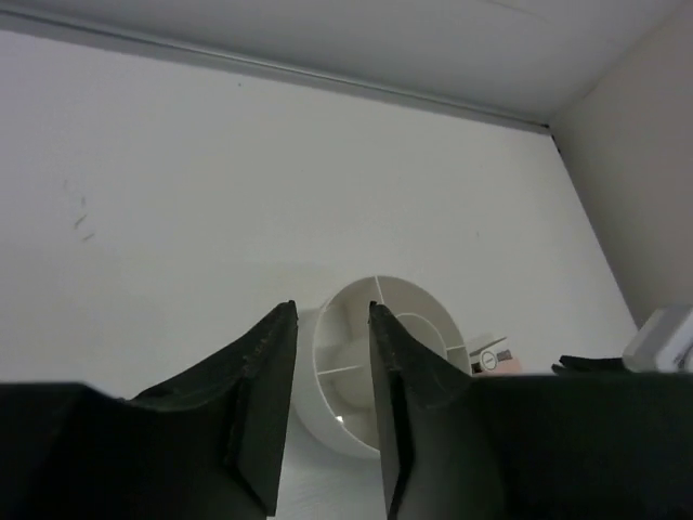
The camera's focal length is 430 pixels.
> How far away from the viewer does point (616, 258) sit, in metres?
0.751 metres from the camera.
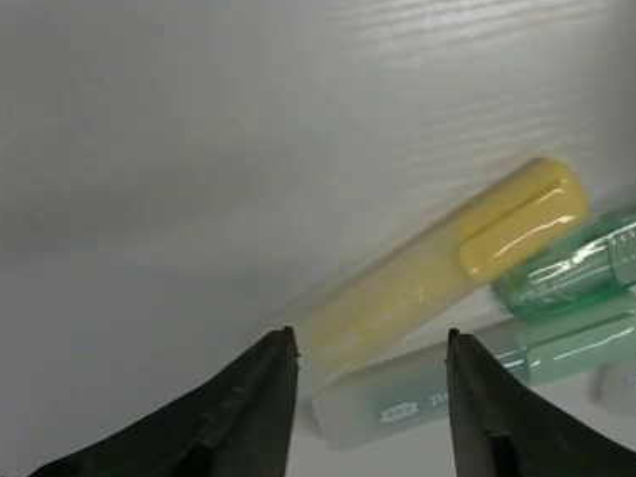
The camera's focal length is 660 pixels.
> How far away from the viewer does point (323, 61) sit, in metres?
0.195 metres from the camera.
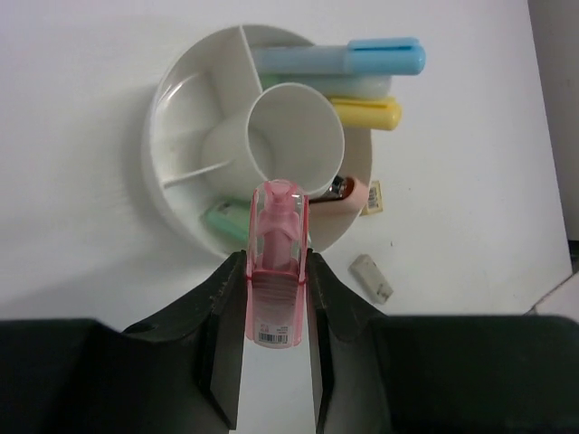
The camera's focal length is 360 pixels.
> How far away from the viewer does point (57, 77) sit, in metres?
0.238 metres from the camera.
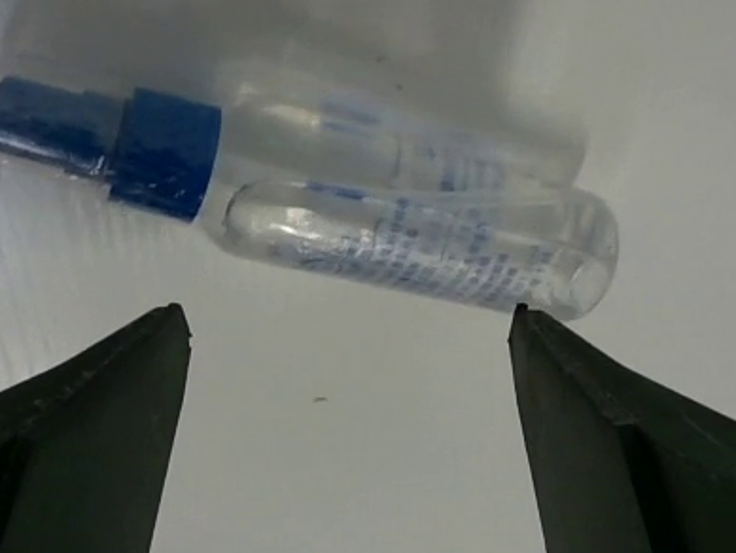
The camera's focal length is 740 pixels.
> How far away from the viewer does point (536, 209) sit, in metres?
0.176 metres from the camera.
